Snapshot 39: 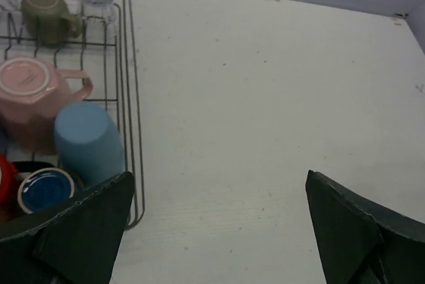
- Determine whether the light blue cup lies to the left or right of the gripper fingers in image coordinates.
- Left.
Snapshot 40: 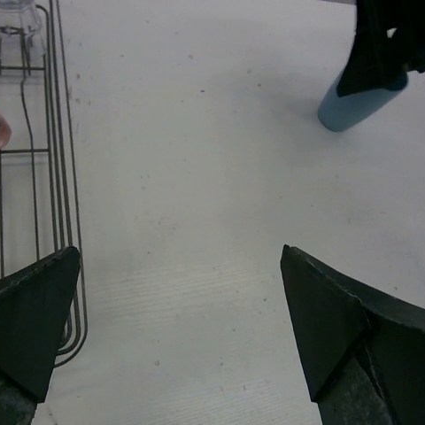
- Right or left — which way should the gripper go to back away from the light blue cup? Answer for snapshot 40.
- Left.
